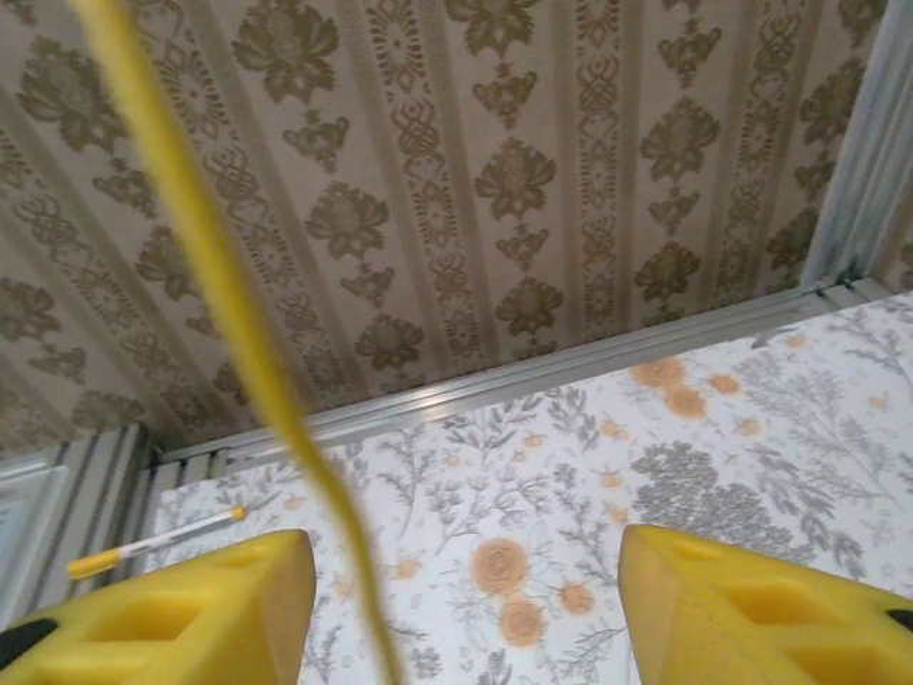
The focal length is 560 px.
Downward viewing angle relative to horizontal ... 43°
